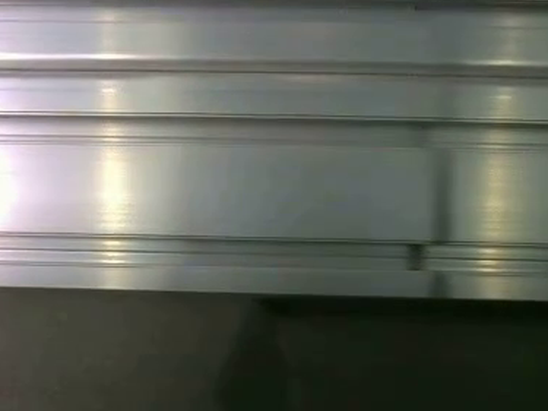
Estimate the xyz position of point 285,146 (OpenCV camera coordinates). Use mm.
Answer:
(4, -20, 203)

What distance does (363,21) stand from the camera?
198 mm

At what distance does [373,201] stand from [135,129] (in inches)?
3.42

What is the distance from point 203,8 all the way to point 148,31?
0.066ft

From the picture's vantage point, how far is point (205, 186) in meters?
0.21

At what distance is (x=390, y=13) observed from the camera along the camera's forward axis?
197 mm

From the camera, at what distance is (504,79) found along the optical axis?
197 mm

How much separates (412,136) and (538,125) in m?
0.04

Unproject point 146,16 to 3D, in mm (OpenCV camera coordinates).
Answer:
(-43, -62, 199)

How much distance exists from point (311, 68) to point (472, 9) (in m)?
0.06

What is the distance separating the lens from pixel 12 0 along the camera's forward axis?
20.0 cm

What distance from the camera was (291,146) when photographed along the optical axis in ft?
0.67

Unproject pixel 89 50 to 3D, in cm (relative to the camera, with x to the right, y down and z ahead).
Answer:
(-6.2, -5.2, 19.9)

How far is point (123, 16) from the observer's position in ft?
0.65

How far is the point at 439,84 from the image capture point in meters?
0.20

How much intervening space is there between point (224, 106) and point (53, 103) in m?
0.06

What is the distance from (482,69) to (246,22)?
79 mm

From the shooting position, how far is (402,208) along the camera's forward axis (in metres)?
0.21
